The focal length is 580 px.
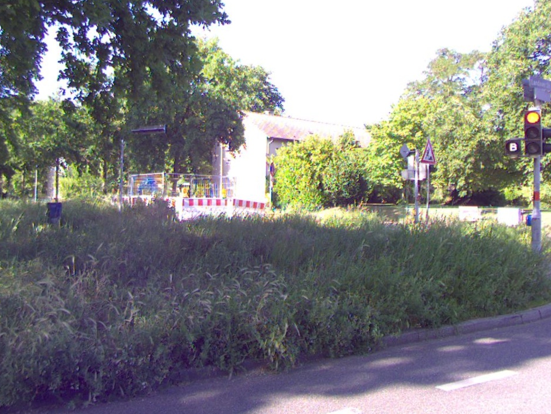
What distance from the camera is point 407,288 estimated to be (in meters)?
6.61

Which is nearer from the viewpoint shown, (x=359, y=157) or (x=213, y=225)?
(x=213, y=225)

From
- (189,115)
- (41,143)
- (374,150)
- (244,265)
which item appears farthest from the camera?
(374,150)

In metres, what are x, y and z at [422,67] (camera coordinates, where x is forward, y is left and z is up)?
(58.43, -14.22, 13.11)

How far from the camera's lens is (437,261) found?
7975mm

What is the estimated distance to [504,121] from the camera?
3353 cm

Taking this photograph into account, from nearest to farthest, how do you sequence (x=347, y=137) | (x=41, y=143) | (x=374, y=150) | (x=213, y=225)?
(x=213, y=225) < (x=41, y=143) < (x=374, y=150) < (x=347, y=137)

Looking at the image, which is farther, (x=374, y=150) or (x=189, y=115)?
(x=374, y=150)

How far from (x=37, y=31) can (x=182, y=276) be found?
3026 millimetres

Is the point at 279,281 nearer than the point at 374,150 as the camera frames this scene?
Yes

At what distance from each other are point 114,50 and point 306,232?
15.2 ft

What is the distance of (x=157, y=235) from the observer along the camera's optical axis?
27.3 ft

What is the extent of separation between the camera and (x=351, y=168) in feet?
152

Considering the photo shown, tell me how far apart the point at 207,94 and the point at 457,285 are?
25641mm

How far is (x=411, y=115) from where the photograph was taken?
138 feet

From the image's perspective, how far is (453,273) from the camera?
7865 mm

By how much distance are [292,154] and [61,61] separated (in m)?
41.3

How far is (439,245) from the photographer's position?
8.47m

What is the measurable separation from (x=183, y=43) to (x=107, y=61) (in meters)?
1.87

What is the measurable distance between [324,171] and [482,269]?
4017cm

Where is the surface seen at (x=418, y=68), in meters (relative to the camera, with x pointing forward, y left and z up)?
(61.06, -14.45, 13.69)

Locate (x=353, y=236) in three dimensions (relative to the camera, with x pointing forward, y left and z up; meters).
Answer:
(9.02, -1.16, -0.43)

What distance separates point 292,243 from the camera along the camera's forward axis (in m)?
8.66
